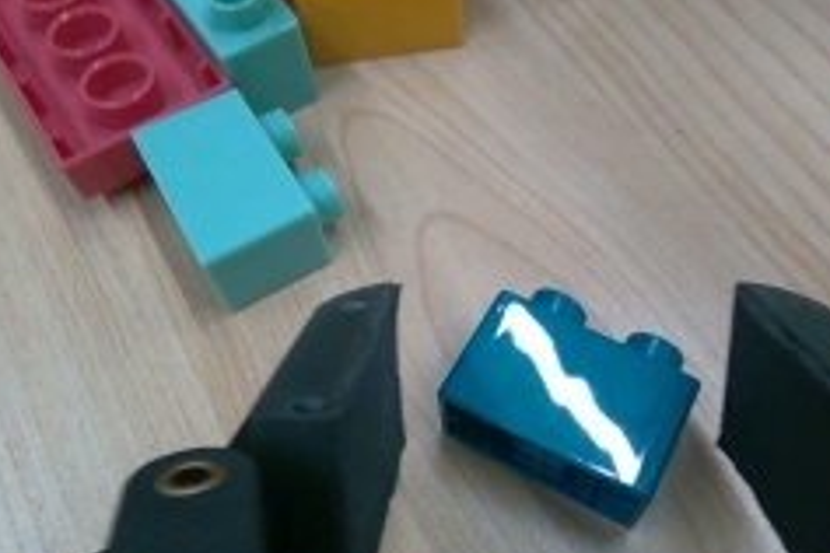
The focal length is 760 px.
**Question:** If a depth cutoff kept only the closer of the dark teal brick at 569,404 and the pink-red brick at 85,68, would the dark teal brick at 569,404 be cut out?
**Answer:** no

**Question:** Would 'it's to the right of the dark teal brick at 569,404' be a correct hint for locating the light teal brick at 239,197 in this photo?
**Answer:** no

**Question:** Would the light teal brick at 239,197 have to shift left in the image to move horizontally toward the pink-red brick at 85,68?
**Answer:** yes

**Question:** If the pink-red brick at 85,68 had been mistakenly moved to exactly where the dark teal brick at 569,404 is, which way would it need to go back in the image, left or right?
**Answer:** left

**Question:** Scanning the photo bottom row first and moving up, which gets encountered earlier, the light teal brick at 239,197 or the dark teal brick at 569,404?
**Answer:** the dark teal brick

